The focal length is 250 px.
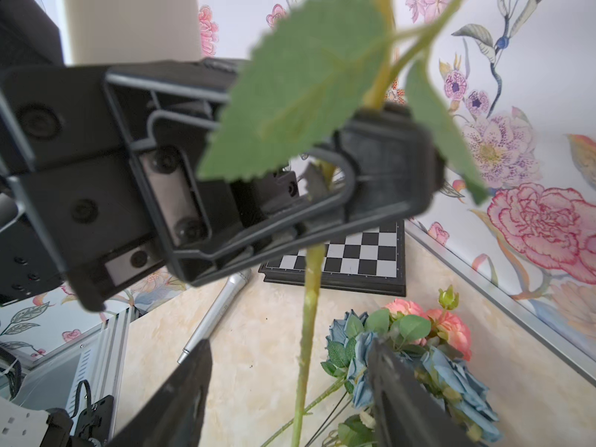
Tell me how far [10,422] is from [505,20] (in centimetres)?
74.6

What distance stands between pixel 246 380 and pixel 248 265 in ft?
1.599

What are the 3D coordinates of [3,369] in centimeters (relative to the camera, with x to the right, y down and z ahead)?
(-76.9, 35.6, 63.6)

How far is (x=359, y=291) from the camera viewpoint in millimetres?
515

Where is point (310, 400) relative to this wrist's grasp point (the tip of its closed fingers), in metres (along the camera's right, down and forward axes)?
(0.023, 0.225, 0.327)

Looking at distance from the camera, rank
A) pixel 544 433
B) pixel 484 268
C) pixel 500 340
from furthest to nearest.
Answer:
pixel 484 268 → pixel 500 340 → pixel 544 433

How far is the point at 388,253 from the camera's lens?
523 mm

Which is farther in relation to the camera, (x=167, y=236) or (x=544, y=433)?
(x=544, y=433)

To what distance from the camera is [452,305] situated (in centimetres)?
41.4

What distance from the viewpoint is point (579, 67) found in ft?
0.784

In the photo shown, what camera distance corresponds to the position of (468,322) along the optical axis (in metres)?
0.433

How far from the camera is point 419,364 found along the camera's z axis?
373 mm

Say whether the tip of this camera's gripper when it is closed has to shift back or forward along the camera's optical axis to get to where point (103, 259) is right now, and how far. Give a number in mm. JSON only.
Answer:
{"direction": "back", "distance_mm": 22}

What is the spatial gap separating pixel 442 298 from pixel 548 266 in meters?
0.140

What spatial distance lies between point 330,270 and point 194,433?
1.542 ft

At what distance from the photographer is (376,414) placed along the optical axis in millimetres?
96

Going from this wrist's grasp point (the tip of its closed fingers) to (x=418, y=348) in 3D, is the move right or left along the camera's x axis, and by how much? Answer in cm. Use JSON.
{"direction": "right", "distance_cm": 17.8}

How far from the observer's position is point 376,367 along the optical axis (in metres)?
0.096

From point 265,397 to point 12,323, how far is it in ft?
2.306

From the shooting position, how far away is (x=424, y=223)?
0.579m

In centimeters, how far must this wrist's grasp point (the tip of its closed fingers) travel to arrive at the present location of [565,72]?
35.7

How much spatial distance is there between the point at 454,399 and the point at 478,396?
0.025 meters

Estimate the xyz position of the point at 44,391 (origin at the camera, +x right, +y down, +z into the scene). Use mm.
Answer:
(-622, 383, 603)

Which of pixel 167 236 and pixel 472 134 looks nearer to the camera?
pixel 167 236

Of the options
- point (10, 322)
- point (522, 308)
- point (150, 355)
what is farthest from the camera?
point (10, 322)

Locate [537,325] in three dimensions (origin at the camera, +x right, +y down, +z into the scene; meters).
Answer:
(0.375, 0.148, 0.412)

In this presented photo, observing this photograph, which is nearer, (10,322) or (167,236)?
(167,236)
